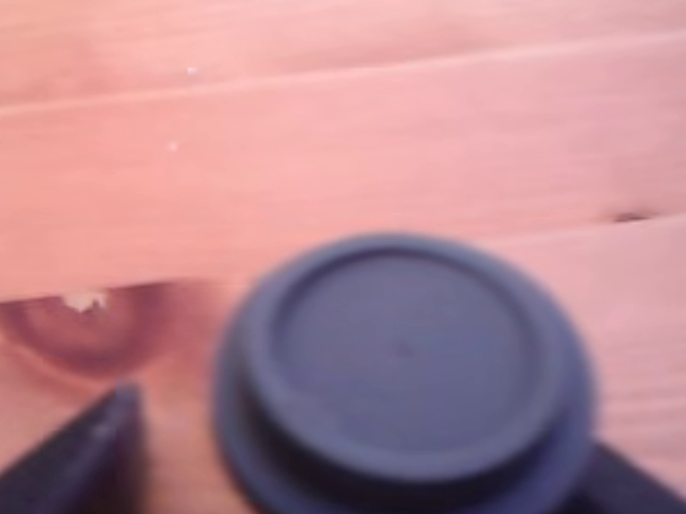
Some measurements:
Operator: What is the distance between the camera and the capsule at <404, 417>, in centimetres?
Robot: Roughly 8.7 centimeters
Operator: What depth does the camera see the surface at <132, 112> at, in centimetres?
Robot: Roughly 18.4 centimeters
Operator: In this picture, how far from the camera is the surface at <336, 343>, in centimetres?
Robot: Roughly 9.3 centimeters
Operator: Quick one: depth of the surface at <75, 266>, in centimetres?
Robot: Roughly 15.9 centimeters
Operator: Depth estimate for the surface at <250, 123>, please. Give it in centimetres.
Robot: Roughly 18.3 centimeters
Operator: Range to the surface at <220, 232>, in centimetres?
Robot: Roughly 16.4 centimeters
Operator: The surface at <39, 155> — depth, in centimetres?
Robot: Roughly 17.6 centimeters
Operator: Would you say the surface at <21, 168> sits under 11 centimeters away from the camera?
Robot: Nope
